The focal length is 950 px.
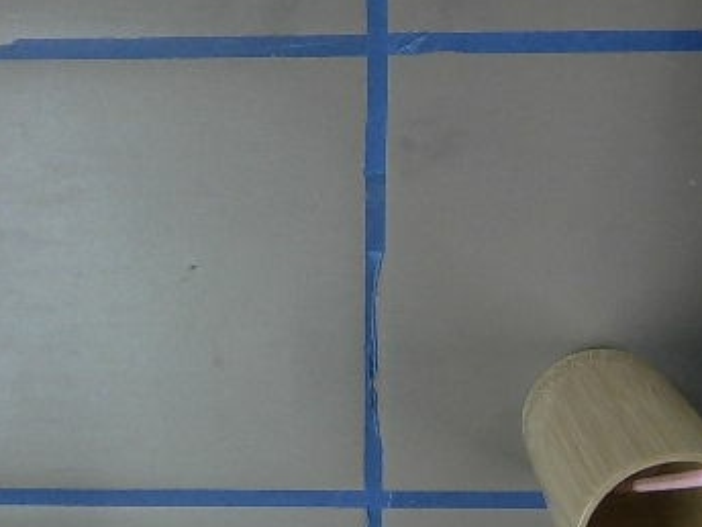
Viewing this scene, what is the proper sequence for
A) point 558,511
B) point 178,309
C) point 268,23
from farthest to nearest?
point 178,309 → point 268,23 → point 558,511

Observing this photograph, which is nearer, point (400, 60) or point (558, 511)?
point (558, 511)

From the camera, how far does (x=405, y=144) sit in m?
0.47

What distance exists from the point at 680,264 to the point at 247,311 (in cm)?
21.9

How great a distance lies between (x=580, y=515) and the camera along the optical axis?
0.38 metres

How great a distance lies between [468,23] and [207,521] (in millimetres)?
295

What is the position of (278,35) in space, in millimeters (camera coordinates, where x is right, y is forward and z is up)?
(-35, 455, 109)

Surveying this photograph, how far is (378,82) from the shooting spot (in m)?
0.46

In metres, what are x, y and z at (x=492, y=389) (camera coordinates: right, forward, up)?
(0.074, 0.494, -0.065)

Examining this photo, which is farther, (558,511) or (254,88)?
(254,88)

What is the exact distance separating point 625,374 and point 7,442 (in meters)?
0.32

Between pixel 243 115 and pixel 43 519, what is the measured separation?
24.9cm

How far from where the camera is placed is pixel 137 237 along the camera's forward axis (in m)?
0.48

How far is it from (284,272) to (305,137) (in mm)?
69

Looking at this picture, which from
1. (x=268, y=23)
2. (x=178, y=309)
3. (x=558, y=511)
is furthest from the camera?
(x=178, y=309)

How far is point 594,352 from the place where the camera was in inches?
18.97

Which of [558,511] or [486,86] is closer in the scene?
[558,511]

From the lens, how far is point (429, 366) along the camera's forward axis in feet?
1.62

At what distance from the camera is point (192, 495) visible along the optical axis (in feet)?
1.68

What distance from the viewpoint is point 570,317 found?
0.48m

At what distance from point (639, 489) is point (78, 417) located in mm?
286

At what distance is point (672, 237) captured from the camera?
0.47 metres

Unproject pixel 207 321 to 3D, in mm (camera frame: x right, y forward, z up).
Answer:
(-74, 490, -30)
